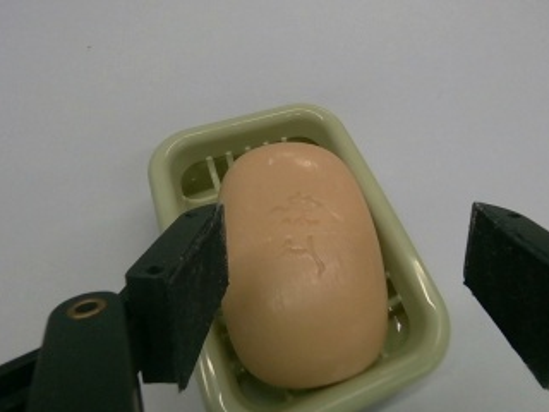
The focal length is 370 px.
**Question:** Where in the image can you see the peach soap?
**Answer:** (302, 265)

**Question:** Does the green dish located at (410, 287) sit beyond the 30 cm mark from the camera? (Y/N)
**Answer:** N.

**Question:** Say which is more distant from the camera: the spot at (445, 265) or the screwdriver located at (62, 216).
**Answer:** I can't see the screwdriver here.

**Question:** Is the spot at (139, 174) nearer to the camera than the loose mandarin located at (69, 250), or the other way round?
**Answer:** I'd need a view that shows the loose mandarin, and this one doesn't.

**Question:** Depth comparison between the spot at (131, 124) and the spot at (148, 388): which is farther?
**Answer:** The spot at (131, 124).

